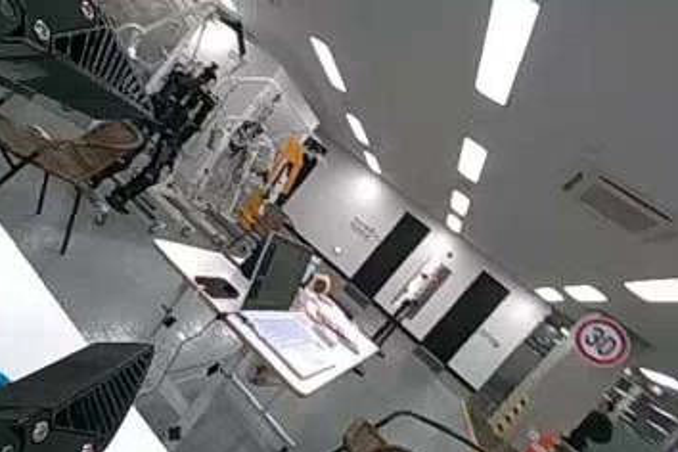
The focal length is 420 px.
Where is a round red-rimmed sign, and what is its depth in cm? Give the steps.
Pixel: (602, 339)
Endpoints: (602, 316), (602, 364)
Apparent size = 364 - 316 = 48 px
Actual size ≈ 44.8 cm
Distance from the camera = focal length × actual size / apparent size = 420 × 44.8 / 48 = 392.0 cm
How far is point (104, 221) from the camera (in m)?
2.851
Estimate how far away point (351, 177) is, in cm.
851.8
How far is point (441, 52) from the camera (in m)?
3.584
